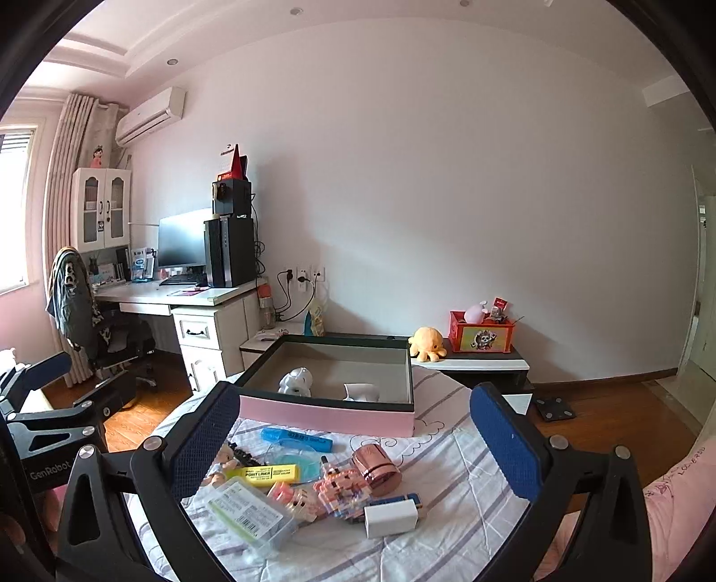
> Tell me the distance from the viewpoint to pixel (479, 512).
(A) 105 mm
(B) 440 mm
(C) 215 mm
(C) 215 mm
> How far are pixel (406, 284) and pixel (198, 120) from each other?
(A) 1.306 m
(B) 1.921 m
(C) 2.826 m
(B) 1.921 m
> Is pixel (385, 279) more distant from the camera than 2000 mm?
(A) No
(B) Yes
(A) No
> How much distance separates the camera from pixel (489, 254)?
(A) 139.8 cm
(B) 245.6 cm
(A) 139.8 cm
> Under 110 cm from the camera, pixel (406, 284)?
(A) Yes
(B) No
(B) No
